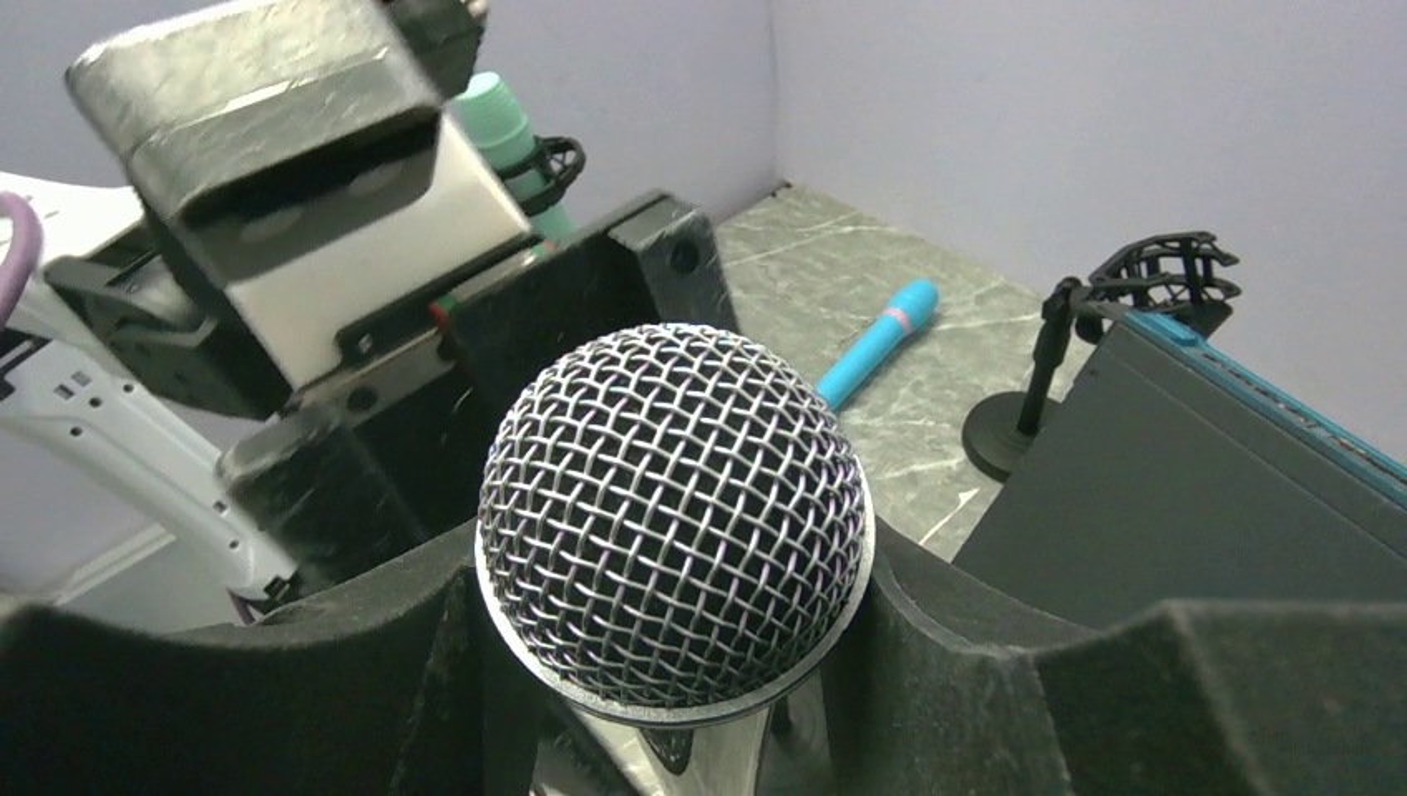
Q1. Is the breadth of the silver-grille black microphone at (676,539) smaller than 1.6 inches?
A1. no

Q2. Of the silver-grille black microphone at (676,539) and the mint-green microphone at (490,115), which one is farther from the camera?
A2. the mint-green microphone

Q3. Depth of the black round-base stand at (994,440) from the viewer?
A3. ~66.5 centimetres

